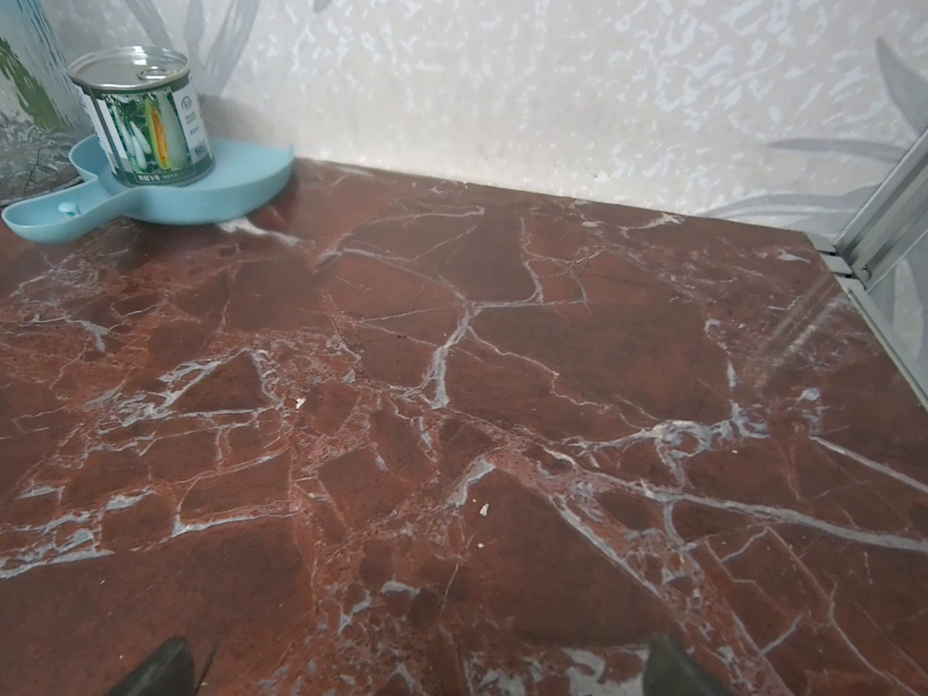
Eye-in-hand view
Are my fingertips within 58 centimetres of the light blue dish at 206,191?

yes

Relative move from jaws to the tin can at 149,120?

left: 18.1 centimetres; up: 10.7 centimetres; forward: 28.5 centimetres

